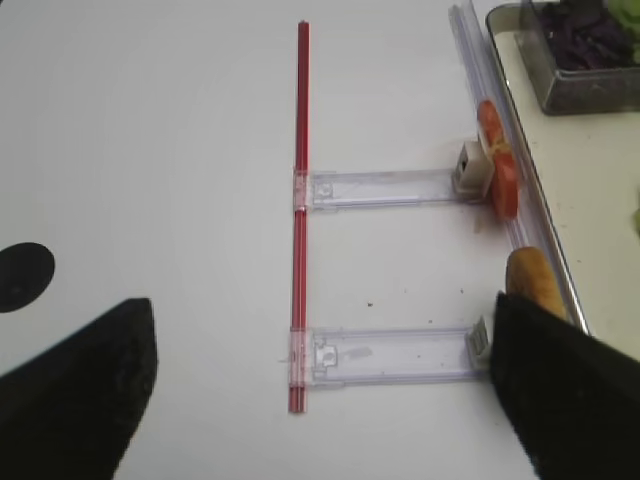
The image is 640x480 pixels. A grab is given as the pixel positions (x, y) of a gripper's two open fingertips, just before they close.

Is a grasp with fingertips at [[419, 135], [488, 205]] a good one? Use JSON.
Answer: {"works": false, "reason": "finger_hits_object"}

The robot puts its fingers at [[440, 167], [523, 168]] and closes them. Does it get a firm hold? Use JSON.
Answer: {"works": true}

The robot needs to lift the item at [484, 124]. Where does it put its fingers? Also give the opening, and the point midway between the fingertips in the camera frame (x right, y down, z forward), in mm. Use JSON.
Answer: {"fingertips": [[446, 186], [521, 145]], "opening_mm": 72, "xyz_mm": [124, -39, 373]}

